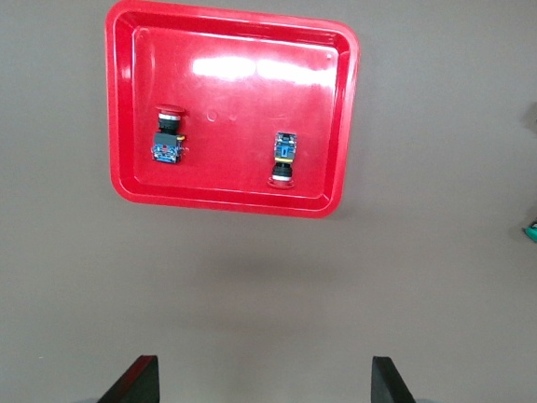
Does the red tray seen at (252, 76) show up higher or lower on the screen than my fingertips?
higher
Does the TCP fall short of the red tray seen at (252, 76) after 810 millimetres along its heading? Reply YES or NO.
NO
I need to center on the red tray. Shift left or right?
left
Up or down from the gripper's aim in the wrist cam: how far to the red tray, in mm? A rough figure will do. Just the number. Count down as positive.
-243
